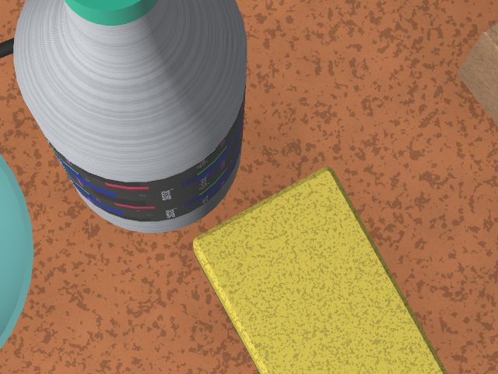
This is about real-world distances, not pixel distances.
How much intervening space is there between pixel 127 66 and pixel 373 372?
0.232 metres

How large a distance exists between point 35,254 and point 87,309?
3.2 cm

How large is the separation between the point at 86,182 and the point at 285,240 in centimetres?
10.6

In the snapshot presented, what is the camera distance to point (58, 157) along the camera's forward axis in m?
0.641

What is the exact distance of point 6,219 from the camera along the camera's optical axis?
73.5 cm

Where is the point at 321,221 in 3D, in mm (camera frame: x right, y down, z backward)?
(29, 14, -717)

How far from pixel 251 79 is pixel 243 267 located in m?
0.093

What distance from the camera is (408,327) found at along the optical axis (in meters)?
0.711

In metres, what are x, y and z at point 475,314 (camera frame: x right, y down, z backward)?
(0.096, 0.054, -0.751)

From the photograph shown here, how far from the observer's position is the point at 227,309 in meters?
0.718

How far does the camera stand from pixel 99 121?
54.9 cm

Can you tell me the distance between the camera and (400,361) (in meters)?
0.709

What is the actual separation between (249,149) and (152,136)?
0.205 meters

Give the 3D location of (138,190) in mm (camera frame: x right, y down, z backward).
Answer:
(-39, 1, -625)

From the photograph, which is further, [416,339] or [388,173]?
[388,173]

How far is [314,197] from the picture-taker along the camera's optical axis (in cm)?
71.8

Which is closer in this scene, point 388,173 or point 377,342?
point 377,342

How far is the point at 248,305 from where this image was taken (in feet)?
2.335

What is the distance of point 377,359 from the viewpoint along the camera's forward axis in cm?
70.9

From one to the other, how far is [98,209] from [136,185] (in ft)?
0.391

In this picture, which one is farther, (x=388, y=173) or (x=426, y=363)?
(x=388, y=173)
